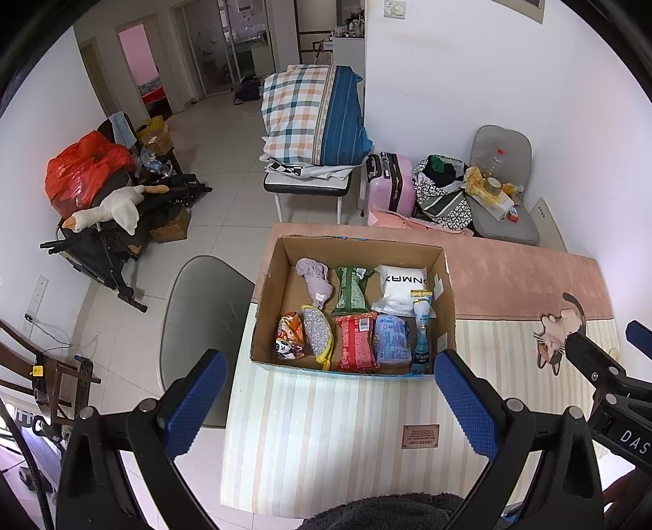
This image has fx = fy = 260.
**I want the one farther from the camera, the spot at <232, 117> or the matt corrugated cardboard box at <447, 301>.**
The more distant is the spot at <232, 117>.

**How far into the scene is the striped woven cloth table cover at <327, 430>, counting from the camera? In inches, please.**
The depth is 15.5 in.

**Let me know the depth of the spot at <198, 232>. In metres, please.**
Close to 1.631 m.

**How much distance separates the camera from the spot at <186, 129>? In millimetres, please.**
Its depth is about 2685 mm.

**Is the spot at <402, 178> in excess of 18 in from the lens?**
Yes.

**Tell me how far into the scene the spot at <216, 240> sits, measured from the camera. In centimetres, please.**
158.1 cm, roughly.

